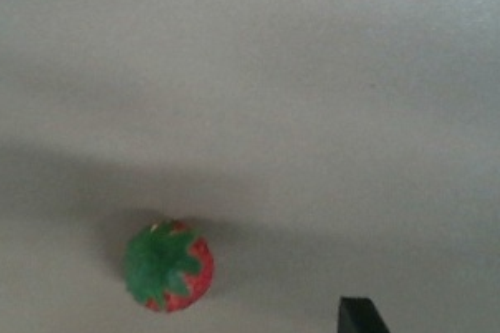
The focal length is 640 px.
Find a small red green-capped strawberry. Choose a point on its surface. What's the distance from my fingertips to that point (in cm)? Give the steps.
Where the fingertips would meet: pixel (150, 332), depth ≈ 16.4 cm
Small red green-capped strawberry: pixel (169, 264), depth ≈ 21.3 cm
Forward = object depth - fingertip depth = 21.3 - 16.4 = 4.9 cm
Right of the fingertips ≈ 0.3 cm
Down from the fingertips ≈ -0.5 cm
Total distance = √(forward² + right² + down²) = √(4.9² + 0.3² + (-0.5)²) = 4.9 cm
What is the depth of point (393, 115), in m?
0.226
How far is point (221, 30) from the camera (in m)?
0.220
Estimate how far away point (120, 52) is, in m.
0.223
